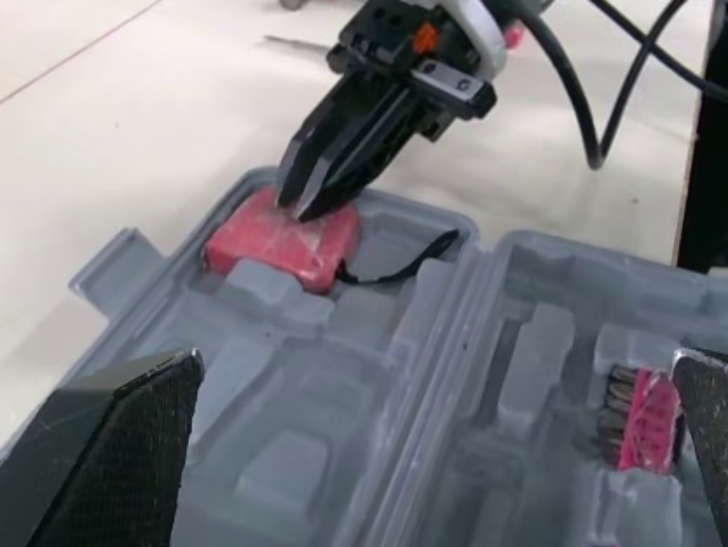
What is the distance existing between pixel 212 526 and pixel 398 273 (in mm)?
140

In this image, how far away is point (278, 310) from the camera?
0.29 metres

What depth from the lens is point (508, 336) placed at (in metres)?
0.28

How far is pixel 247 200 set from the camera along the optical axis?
0.33 meters

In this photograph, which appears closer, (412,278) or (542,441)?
(542,441)

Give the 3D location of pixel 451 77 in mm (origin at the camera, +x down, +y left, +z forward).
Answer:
(-80, -35, 285)

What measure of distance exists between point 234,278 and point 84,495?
235 mm

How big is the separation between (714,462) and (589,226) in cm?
28.4

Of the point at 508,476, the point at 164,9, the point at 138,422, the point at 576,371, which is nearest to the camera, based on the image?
the point at 138,422

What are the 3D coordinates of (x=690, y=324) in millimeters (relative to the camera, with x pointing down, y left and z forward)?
(22, -142, 296)

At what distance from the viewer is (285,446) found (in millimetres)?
242

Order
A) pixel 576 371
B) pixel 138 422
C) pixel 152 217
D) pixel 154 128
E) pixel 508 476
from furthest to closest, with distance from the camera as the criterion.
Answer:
pixel 154 128 > pixel 152 217 > pixel 576 371 > pixel 508 476 > pixel 138 422

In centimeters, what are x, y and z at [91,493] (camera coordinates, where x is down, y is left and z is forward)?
(2.1, 2.6, 6.5)

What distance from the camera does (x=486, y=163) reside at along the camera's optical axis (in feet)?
1.30

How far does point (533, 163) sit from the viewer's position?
1.313ft

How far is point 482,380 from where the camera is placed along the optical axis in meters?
0.26

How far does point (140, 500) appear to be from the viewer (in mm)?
76

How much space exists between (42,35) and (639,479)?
1.558 feet

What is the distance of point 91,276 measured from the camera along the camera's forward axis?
27.5cm

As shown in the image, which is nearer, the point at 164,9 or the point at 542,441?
the point at 542,441

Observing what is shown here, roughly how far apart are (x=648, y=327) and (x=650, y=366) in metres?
0.03

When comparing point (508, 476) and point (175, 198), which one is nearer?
point (508, 476)

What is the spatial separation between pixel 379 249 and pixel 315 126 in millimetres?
64
